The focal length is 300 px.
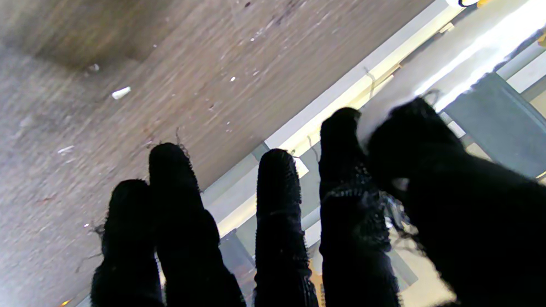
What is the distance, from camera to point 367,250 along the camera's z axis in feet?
0.320

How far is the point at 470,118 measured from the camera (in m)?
0.469

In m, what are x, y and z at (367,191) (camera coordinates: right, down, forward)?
(0.030, 0.012, 0.098)

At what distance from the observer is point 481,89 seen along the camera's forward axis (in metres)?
0.464

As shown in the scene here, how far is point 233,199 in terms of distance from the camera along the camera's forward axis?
1.635ft

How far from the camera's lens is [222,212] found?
1.652 feet

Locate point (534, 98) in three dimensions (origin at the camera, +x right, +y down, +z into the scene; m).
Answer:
(0.381, -0.081, 0.459)

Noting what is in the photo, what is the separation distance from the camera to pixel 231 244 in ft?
1.813

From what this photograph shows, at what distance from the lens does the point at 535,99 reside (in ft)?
1.506

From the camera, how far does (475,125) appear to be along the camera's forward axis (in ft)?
1.534

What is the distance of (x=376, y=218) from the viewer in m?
0.098
